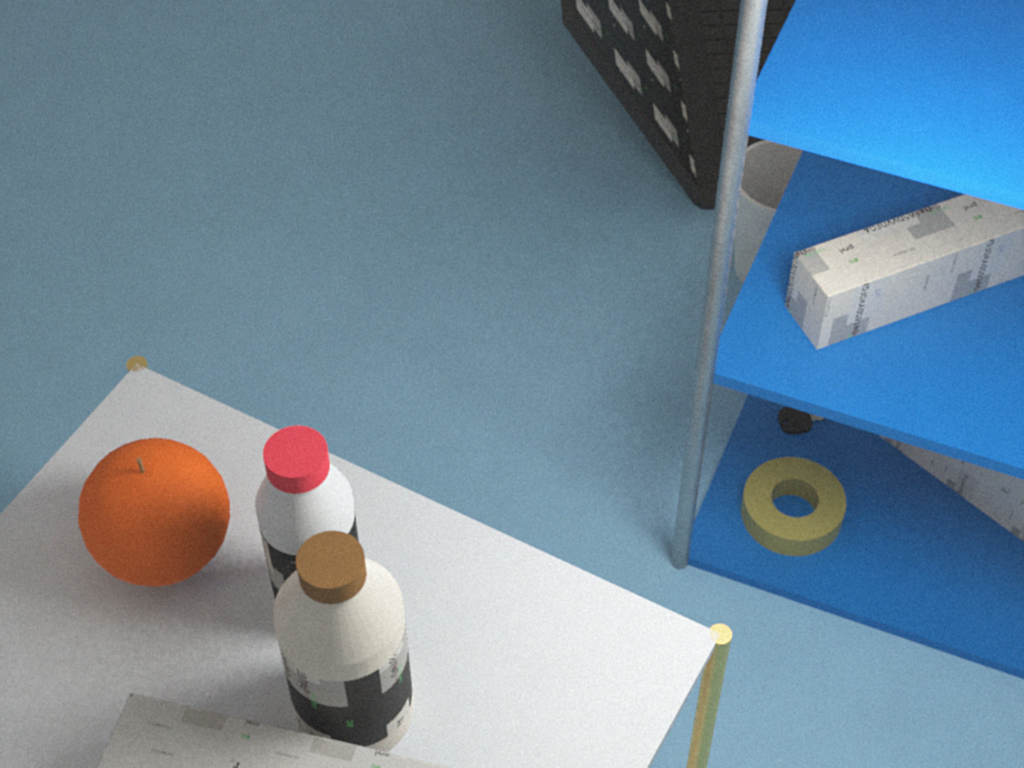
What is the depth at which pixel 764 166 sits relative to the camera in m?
1.263

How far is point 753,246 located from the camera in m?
1.247

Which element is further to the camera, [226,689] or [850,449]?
[850,449]

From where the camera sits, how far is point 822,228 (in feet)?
3.435

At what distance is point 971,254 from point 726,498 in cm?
26.4

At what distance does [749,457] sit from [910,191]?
0.734 ft

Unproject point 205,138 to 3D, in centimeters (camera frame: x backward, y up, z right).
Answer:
(-139.9, 20.5, -25.5)

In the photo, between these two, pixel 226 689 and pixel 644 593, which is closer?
pixel 226 689

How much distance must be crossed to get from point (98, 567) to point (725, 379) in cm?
36.7

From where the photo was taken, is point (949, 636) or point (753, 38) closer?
point (753, 38)

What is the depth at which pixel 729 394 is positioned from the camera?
1.225 m

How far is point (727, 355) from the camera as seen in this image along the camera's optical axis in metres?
0.983

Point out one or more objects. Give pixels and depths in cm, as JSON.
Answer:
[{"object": "bottle", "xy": [345, 645], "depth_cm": 74.3}]

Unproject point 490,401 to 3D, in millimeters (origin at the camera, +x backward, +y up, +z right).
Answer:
(-1222, -13, -16)

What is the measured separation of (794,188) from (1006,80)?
0.240 metres

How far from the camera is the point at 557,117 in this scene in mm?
1413

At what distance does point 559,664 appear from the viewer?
853 mm

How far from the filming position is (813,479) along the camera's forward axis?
1.142 metres
